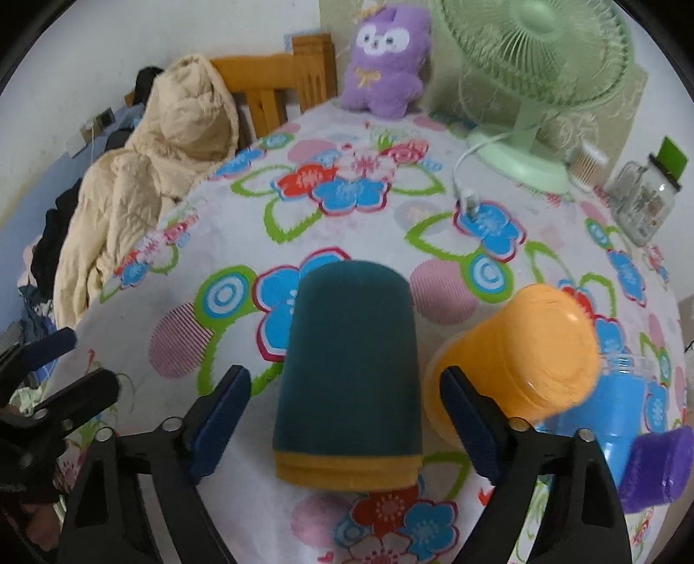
From the viewpoint of this photo, the surface at (418, 114) is 37 cm away.
From the viewpoint of this photo, the surface at (240, 291) is 19 cm away.
From the viewpoint of this photo, the surface at (422, 158) is 29 cm away.
